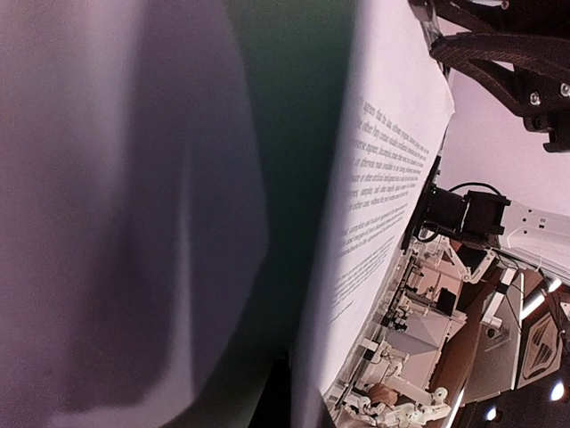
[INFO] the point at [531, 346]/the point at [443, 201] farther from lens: The point at [531, 346]
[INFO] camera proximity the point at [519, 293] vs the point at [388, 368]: The point at [519, 293]
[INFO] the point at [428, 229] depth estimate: 49cm
